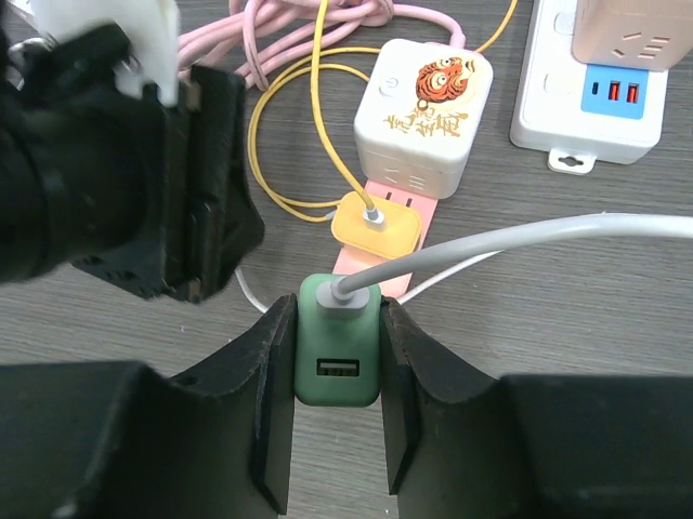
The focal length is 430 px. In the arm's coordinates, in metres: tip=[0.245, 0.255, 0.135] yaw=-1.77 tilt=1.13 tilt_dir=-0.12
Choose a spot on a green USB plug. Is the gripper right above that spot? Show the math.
Green USB plug: pixel (338, 357)
Where the gripper would land: (340, 310)
Gap right in the picture ≈ 0.004 m
Gap up in the picture ≈ -0.016 m
Picture right, in the arm's axes = (cos(yaw), sin(yaw)) = (cos(-1.77), sin(-1.77)) = (-0.198, -0.980)
Picture up, in the arm's axes = (-sin(yaw), cos(yaw)) = (0.980, -0.198)
Move = gap right × picture right + gap up × picture up = 0.004 × (-0.198, -0.980) + (-0.016) × (0.980, -0.198) = (-0.016, -0.001) m
Target = tip + move = (0.245, 0.255) + (-0.016, -0.001) = (0.229, 0.254) m
Length of the move = √((-0.016)² + (-0.001)²) = 0.016 m
Lined up (within 0.02 m)? 0.016 < 0.02, so yes
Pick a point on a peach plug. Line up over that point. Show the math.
Peach plug: pixel (623, 27)
Where the gripper would land: (340, 310)
Gap right in the picture ≈ 0.136 m
Gap up in the picture ≈ 0.150 m
Picture right, in the arm's axes = (cos(yaw), sin(yaw)) = (cos(-1.77), sin(-1.77)) = (-0.198, -0.980)
Picture up, in the arm's axes = (-sin(yaw), cos(yaw)) = (0.980, -0.198)
Move = gap right × picture right + gap up × picture up = 0.136 × (-0.198, -0.980) + 0.150 × (0.980, -0.198) = (0.120, -0.163) m
Target = tip + move = (0.245, 0.255) + (0.120, -0.163) = (0.365, 0.092) m
Length of the move = √(0.120² + (-0.163)²) = 0.202 m
Lined up already (within 0.02 m)? 0.202 ≥ 0.02, so no
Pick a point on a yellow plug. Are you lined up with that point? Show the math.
Yellow plug: pixel (376, 222)
Where the gripper would land: (340, 310)
Gap right in the picture ≈ 0.010 m
Gap up in the picture ≈ 0.043 m
Picture right, in the arm's axes = (cos(yaw), sin(yaw)) = (cos(-1.77), sin(-1.77)) = (-0.198, -0.980)
Picture up, in the arm's axes = (-sin(yaw), cos(yaw)) = (0.980, -0.198)
Move = gap right × picture right + gap up × picture up = 0.010 × (-0.198, -0.980) + 0.043 × (0.980, -0.198) = (0.040, -0.018) m
Target = tip + move = (0.245, 0.255) + (0.040, -0.018) = (0.285, 0.237) m
Length of the move = √(0.040² + (-0.018)²) = 0.044 m
Lined up (within 0.02 m)? 0.044 ≥ 0.02, so no
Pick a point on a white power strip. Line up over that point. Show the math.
White power strip: pixel (590, 103)
Where the gripper would land: (340, 310)
Gap right in the picture ≈ 0.130 m
Gap up in the picture ≈ 0.129 m
Picture right, in the arm's axes = (cos(yaw), sin(yaw)) = (cos(-1.77), sin(-1.77)) = (-0.198, -0.980)
Picture up, in the arm's axes = (-sin(yaw), cos(yaw)) = (0.980, -0.198)
Move = gap right × picture right + gap up × picture up = 0.130 × (-0.198, -0.980) + 0.129 × (0.980, -0.198) = (0.101, -0.153) m
Target = tip + move = (0.245, 0.255) + (0.101, -0.153) = (0.346, 0.102) m
Length of the move = √(0.101² + (-0.153)²) = 0.183 m
Lined up already (within 0.02 m)? 0.183 ≥ 0.02, so no
